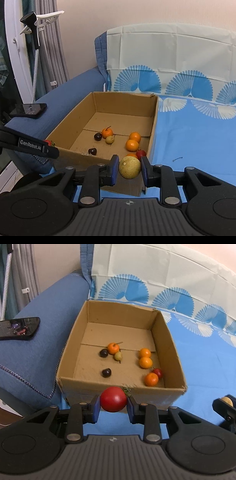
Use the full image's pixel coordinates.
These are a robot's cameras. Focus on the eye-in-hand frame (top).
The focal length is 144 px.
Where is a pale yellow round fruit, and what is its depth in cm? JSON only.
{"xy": [130, 168], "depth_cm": 12.3}
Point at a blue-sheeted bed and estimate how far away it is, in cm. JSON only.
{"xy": [218, 146], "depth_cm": 46.4}
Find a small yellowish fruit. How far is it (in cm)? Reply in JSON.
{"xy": [109, 140], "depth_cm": 48.1}
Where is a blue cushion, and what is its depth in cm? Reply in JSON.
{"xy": [70, 88], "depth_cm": 61.0}
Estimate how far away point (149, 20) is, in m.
0.73
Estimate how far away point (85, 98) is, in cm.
55.5
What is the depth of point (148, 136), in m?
0.50
